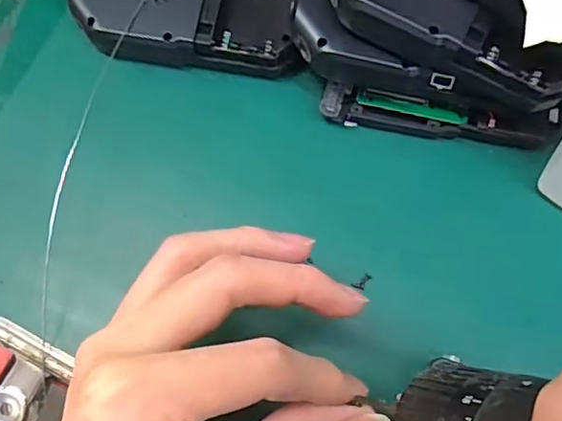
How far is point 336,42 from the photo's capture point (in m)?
0.267

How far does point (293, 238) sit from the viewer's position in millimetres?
218

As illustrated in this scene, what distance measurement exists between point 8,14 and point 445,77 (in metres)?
0.230

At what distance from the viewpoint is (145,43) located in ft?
0.955

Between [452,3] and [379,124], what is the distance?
0.064 metres

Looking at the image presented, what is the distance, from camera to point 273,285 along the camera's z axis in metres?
0.191

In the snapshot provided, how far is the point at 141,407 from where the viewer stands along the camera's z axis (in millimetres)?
155

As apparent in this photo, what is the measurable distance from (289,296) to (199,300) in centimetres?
3.1

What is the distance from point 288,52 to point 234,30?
4.0 cm

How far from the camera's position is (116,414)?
0.507 feet

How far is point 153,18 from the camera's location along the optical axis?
0.969 ft

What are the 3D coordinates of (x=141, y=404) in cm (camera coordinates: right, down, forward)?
(-3.9, 5.5, 15.5)

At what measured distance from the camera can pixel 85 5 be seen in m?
0.300

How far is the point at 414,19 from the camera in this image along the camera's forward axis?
0.810 feet

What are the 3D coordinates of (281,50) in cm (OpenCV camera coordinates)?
(0.0, -7.7, 29.4)

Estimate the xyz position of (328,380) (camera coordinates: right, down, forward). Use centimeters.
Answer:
(1.6, 5.7, 18.5)
